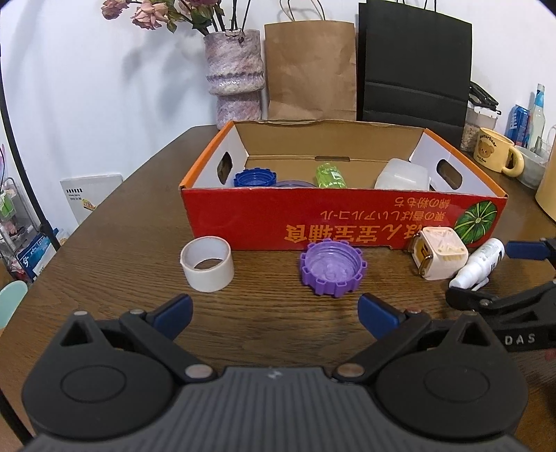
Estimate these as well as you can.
I need the width of the purple cap near x=333, y=267. Use a full sentence.
In reality, the purple cap near x=333, y=267 is 2.1 inches wide.

how far away is the purple cap near x=333, y=267 from the camera in this shot
Use a full sentence.
Looking through the camera, the purple cap near x=333, y=267 is about 8.1 inches away.

I'd like to know which is nearer the camera: the green bottle or the cardboard box. Use a full sentence.
Of the green bottle and the cardboard box, the camera is closer to the cardboard box.

